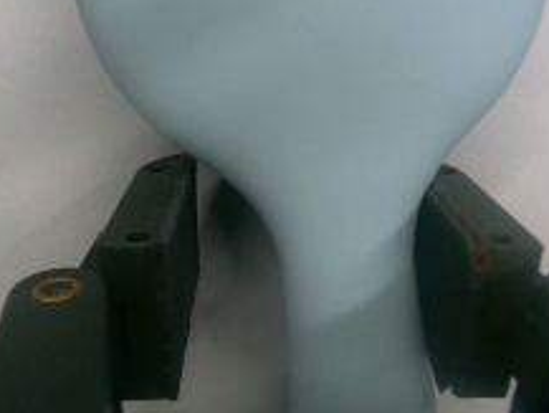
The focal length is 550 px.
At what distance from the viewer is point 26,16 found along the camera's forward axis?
11.3cm

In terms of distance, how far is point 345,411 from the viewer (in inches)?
2.93

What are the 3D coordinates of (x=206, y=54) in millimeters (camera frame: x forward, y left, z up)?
(71, 9, 19)

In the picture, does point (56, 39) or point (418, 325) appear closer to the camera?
point (418, 325)

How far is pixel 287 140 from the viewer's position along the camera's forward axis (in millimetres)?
74

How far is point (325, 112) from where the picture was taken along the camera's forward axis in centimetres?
7.3

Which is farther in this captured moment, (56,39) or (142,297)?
(56,39)

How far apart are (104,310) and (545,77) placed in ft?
0.326

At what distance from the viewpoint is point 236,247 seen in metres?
0.107

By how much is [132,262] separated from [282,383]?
0.159ft

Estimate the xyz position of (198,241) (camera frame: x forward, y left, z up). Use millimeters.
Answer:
(104, 14, -7)

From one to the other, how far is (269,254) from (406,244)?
1.39 inches

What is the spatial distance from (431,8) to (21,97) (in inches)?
3.16

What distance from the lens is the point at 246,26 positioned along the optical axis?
0.233 ft

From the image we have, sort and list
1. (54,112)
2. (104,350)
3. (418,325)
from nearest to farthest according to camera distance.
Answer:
(104,350) → (418,325) → (54,112)

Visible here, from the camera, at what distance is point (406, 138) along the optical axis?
75 mm

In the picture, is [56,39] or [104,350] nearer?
[104,350]

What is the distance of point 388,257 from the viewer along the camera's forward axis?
0.252 feet

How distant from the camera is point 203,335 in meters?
0.105

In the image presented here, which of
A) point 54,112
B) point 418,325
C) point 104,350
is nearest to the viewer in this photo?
point 104,350

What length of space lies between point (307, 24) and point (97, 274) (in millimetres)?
42

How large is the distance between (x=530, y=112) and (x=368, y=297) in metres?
0.063

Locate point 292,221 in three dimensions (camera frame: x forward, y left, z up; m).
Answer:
(0.076, -0.002, -0.002)
